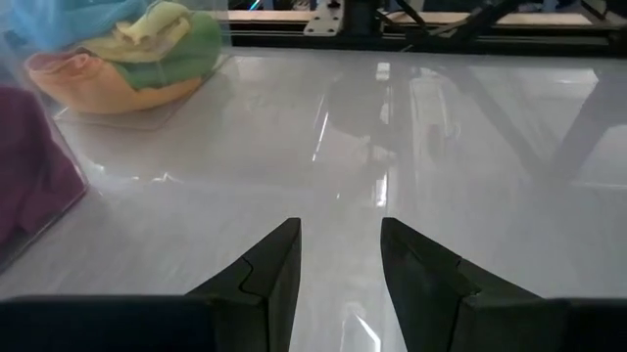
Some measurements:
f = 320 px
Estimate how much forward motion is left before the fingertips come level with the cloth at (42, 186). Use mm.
~127 mm.
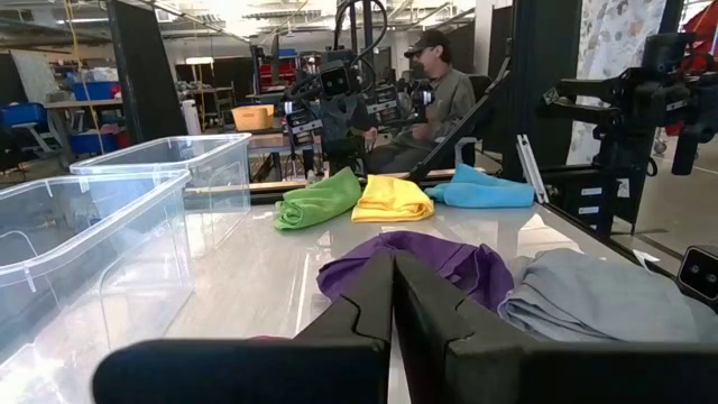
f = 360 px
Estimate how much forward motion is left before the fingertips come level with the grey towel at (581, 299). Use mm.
~199 mm.
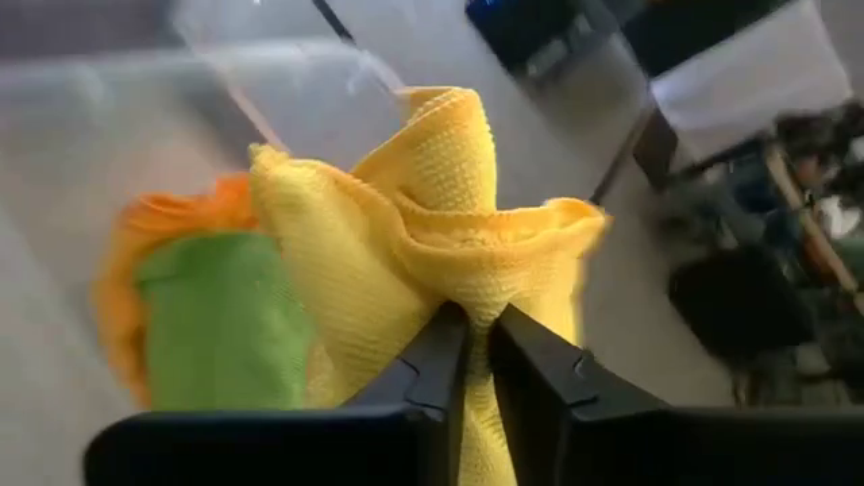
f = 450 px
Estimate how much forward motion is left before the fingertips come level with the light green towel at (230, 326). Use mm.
~103 mm.
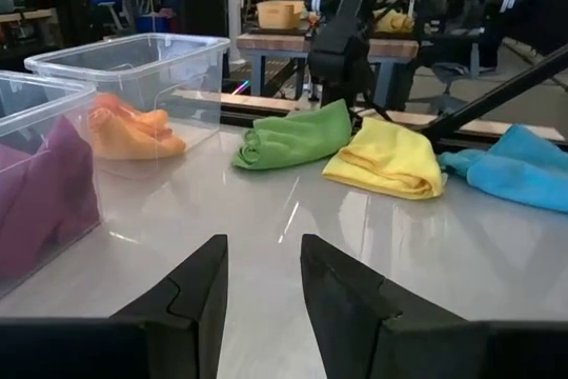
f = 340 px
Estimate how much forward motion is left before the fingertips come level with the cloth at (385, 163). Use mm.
~350 mm.
